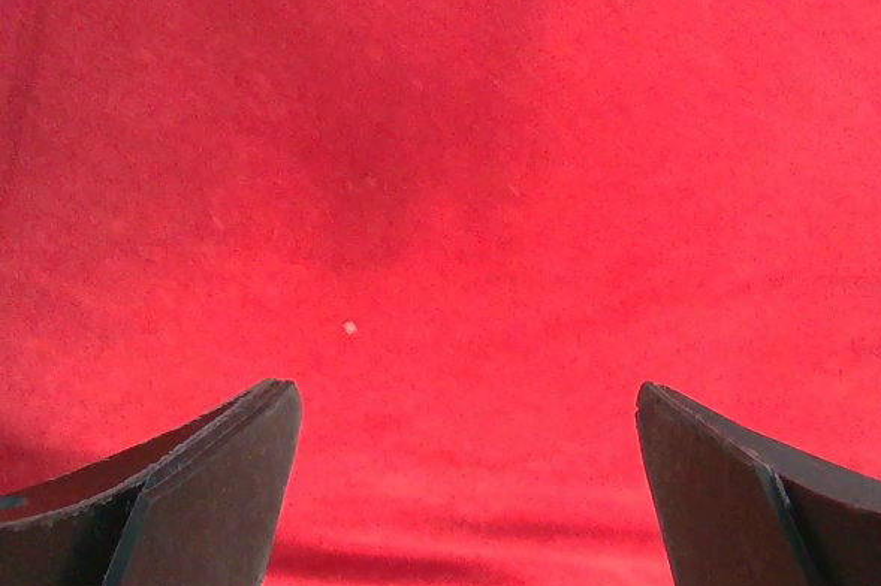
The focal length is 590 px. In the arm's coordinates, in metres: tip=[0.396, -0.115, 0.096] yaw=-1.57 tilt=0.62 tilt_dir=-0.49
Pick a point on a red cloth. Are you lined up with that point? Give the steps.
Red cloth: pixel (570, 183)
Going straight down, the gripper lands at: (402, 305)
Offset right in the picture ~ 0.065 m
Offset up in the picture ~ 0.043 m
Picture right, in the arm's axes = (cos(yaw), sin(yaw)) = (cos(-1.57), sin(-1.57)) = (0.001, -1.000)
Picture up, in the arm's axes = (-sin(yaw), cos(yaw)) = (1.000, 0.001)
Move = offset right * picture right + offset up * picture up = 0.065 * (0.001, -1.000) + 0.043 * (1.000, 0.001) = (0.043, -0.065) m
Goal = tip + move = (0.396, -0.115) + (0.043, -0.065) = (0.439, -0.180) m
Length of the move = sqrt(0.043**2 + (-0.065)**2) = 0.078 m
Lined up (within 0.02 m)? 0.078 >= 0.02, so no
